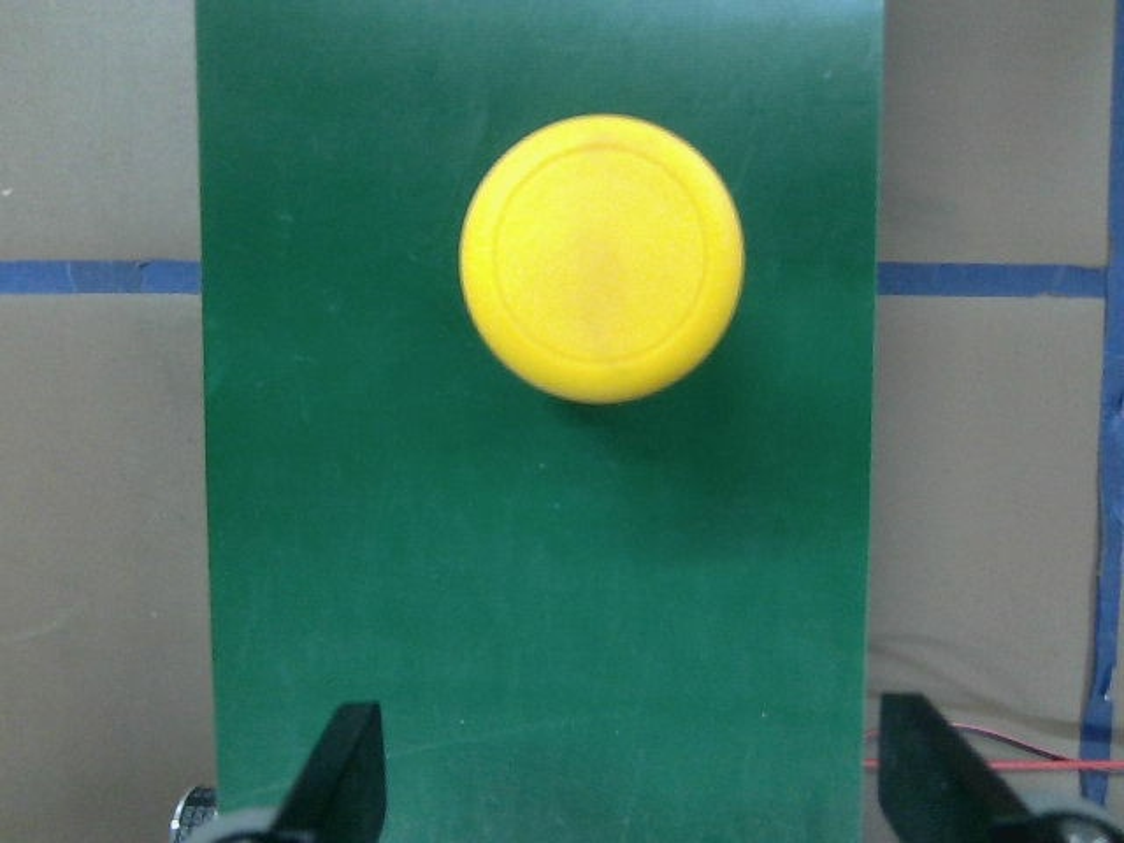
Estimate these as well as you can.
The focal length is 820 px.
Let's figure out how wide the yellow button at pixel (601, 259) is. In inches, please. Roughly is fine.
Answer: Looks like 2 in.
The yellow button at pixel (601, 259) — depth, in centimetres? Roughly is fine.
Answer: The camera is 14 cm from the yellow button at pixel (601, 259).
